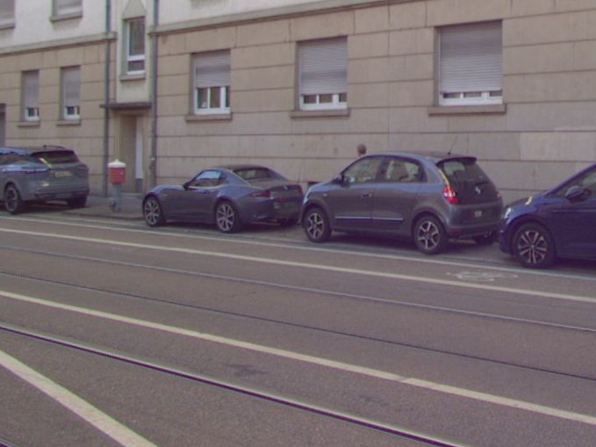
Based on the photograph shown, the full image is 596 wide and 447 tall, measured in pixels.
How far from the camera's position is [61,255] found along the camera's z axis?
13295 mm

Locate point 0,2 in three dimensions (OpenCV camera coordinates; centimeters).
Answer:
(-1018, -752, 3160)

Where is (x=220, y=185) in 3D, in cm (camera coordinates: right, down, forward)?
(-146, -72, 1744)

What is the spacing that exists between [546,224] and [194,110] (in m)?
14.2

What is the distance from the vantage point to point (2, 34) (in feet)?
102

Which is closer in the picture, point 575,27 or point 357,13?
point 575,27

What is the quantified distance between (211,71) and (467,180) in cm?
1137

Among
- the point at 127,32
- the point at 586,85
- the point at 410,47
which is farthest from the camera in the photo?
the point at 127,32

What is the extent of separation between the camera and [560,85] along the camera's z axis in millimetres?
15576

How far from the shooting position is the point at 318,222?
15.1 metres

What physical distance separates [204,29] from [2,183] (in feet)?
20.3

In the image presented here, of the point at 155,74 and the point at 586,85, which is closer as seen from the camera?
the point at 586,85

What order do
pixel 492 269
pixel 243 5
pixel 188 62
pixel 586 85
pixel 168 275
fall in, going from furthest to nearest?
pixel 188 62 > pixel 243 5 > pixel 586 85 > pixel 492 269 > pixel 168 275

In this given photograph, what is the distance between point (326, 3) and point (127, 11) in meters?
8.26

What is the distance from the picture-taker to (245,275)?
10937 mm

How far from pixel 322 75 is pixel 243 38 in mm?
2762

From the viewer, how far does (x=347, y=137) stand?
19590 millimetres

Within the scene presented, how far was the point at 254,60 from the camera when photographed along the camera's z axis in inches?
858

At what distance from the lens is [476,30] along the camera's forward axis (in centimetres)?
1715

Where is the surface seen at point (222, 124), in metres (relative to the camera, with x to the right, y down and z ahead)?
(-1.89, -2.49, 22.80)

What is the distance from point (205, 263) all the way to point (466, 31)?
8.15 meters

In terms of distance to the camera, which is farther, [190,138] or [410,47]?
[190,138]

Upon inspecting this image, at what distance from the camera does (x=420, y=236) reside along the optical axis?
44.4 feet
